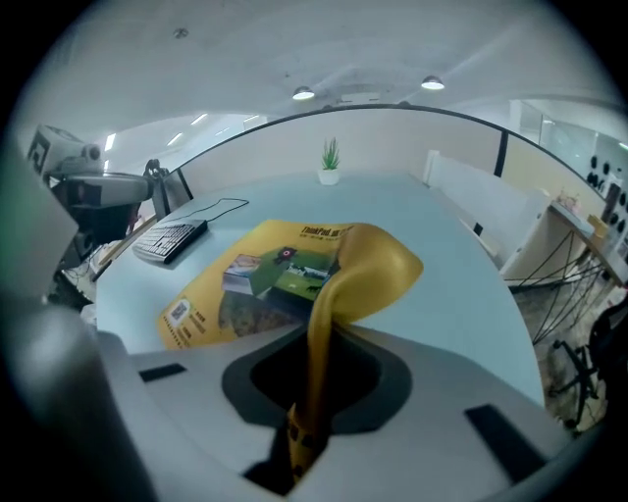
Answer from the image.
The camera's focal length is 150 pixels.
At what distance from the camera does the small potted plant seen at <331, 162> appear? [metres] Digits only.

0.380

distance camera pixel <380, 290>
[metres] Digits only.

0.126

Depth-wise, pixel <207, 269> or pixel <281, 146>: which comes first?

pixel <207, 269>

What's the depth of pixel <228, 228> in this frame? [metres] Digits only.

0.290

